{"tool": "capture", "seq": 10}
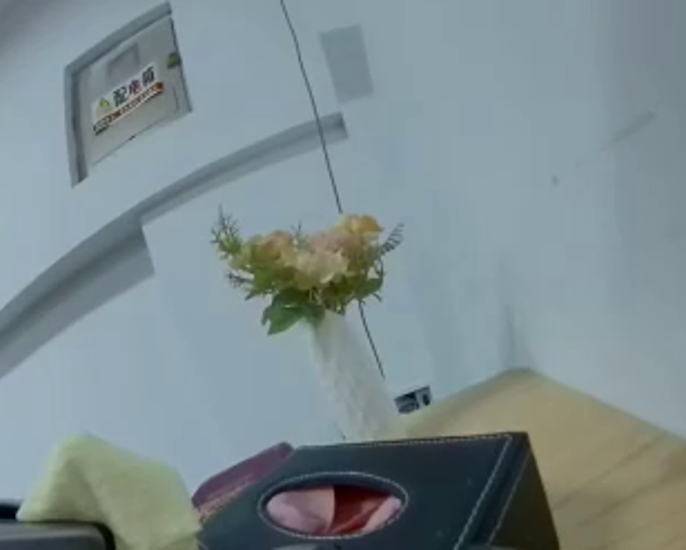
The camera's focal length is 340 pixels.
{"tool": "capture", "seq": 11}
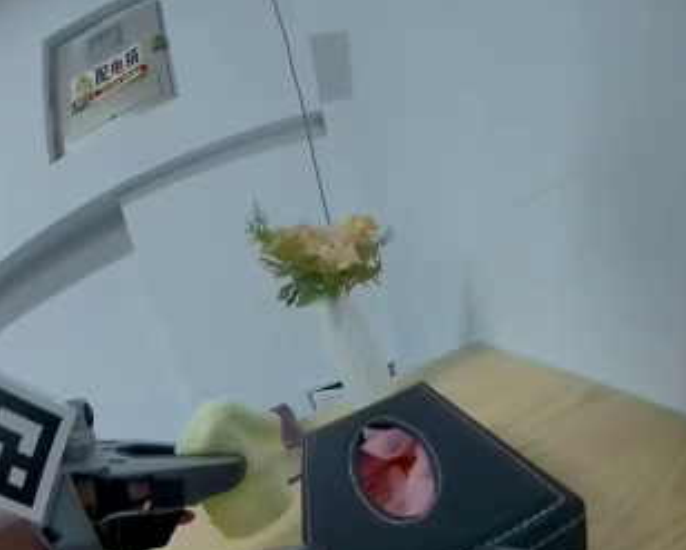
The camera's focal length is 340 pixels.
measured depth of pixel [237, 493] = 220 mm
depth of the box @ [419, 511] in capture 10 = 109 mm
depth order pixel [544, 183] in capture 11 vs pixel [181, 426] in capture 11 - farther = pixel [181, 426] in capture 11
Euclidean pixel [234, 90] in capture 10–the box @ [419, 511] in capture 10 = 1150 mm
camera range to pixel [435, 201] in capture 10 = 722 mm
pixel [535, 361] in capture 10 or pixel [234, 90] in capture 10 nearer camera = pixel [535, 361] in capture 10
